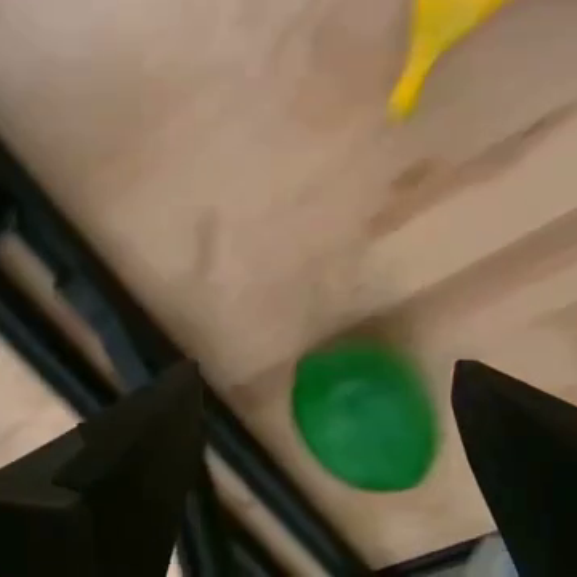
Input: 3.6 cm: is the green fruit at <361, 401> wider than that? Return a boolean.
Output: true
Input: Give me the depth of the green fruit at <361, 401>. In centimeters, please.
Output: 23.6
